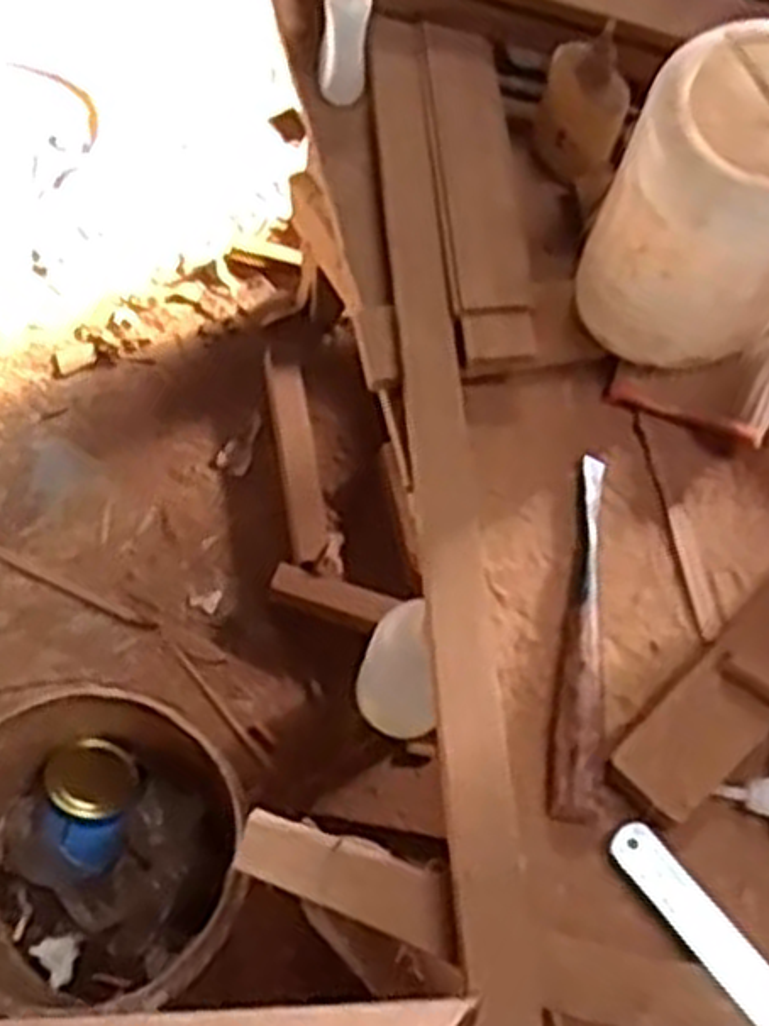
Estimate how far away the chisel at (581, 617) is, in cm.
57.5
